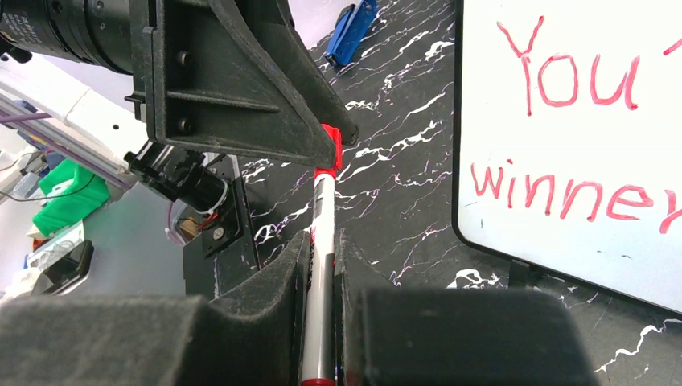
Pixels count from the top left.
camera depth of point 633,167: 0.19 metres.
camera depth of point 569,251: 0.24 metres.
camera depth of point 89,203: 0.76 metres.
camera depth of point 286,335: 0.08 metres.
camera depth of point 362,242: 0.38 metres.
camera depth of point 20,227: 0.94 metres.
